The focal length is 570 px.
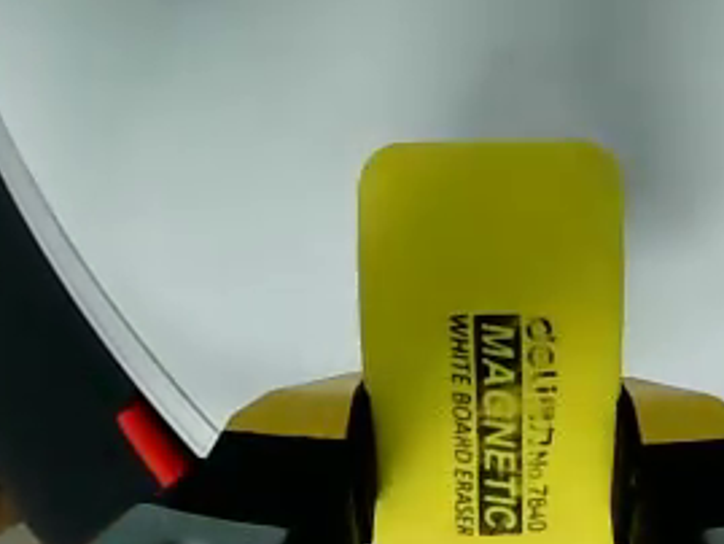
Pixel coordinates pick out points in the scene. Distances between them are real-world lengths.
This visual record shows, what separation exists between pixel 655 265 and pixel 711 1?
0.102 metres

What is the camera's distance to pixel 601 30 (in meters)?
0.175

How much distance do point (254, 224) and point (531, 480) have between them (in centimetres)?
14.8

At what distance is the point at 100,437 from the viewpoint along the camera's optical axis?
9.83 inches

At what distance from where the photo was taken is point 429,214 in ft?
0.335

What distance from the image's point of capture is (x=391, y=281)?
0.103 m

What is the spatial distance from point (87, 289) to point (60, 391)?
60 millimetres

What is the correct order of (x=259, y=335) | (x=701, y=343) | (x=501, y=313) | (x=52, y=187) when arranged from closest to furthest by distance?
(x=501, y=313) → (x=701, y=343) → (x=259, y=335) → (x=52, y=187)

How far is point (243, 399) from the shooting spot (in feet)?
0.736

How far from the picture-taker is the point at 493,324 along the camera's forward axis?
3.92 inches

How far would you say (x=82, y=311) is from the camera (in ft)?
0.801

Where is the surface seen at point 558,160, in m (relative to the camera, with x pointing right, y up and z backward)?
(0.036, 0.020, -0.099)

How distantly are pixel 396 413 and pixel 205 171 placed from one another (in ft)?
0.490

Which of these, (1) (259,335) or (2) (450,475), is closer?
(2) (450,475)

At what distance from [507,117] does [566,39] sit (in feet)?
0.119

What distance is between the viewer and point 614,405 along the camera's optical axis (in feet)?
0.316

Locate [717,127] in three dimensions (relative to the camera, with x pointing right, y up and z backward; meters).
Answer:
(0.125, 0.047, -0.168)

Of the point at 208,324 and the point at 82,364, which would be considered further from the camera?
the point at 82,364

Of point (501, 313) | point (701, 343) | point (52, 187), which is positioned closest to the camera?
point (501, 313)

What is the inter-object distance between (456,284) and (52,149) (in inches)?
8.92

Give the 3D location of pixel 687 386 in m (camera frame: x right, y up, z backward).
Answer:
(0.114, -0.047, -0.180)

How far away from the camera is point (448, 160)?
0.102 m

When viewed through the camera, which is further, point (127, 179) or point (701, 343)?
point (127, 179)
